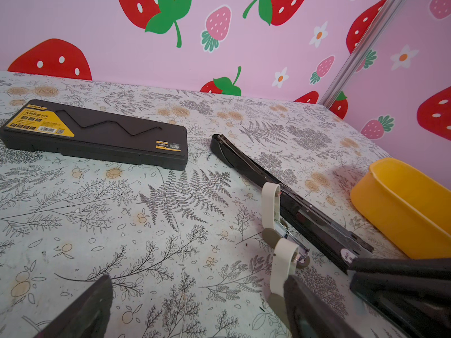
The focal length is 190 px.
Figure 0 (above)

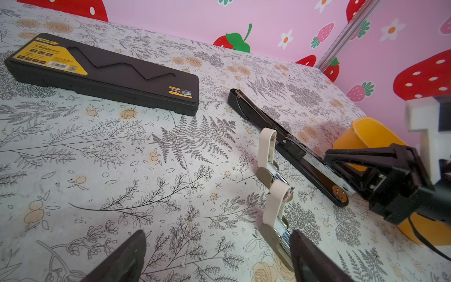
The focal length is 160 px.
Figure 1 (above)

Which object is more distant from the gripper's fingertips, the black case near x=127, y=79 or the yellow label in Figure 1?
The yellow label.
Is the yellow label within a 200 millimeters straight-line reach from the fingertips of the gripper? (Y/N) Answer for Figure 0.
N.
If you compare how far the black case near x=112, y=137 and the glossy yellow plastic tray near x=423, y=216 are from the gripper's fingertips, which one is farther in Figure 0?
The glossy yellow plastic tray.
